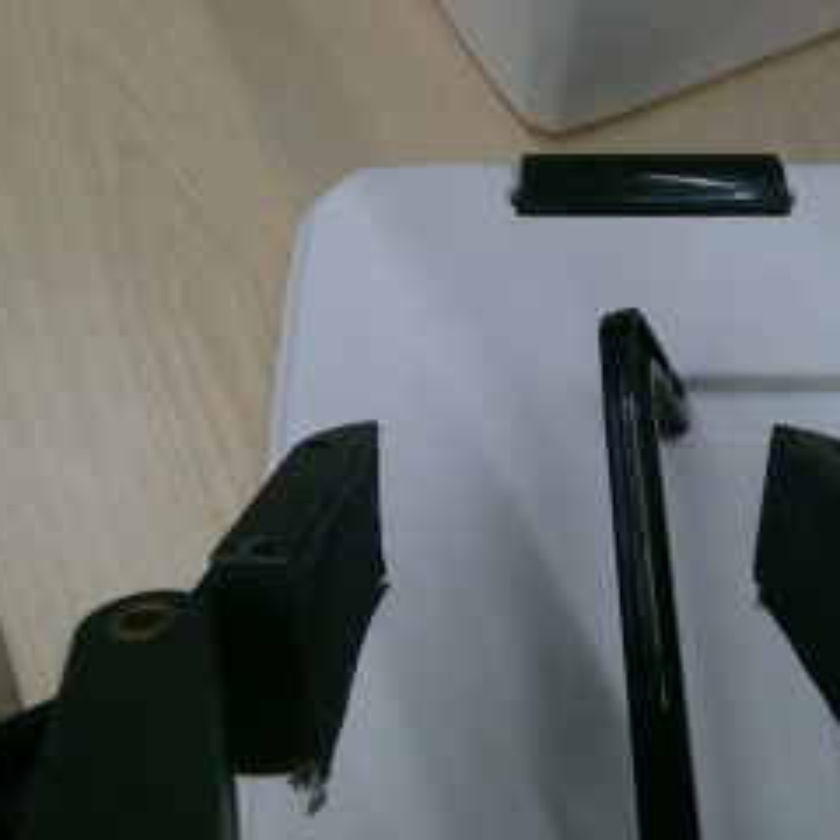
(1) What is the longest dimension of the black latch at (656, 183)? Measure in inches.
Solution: 2.7 in
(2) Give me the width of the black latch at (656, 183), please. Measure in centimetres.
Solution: 1.6 cm
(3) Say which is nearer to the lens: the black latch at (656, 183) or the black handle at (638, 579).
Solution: the black handle
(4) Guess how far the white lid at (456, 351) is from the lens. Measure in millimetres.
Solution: 178 mm
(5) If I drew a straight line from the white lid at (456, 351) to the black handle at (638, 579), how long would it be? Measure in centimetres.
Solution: 7.5 cm
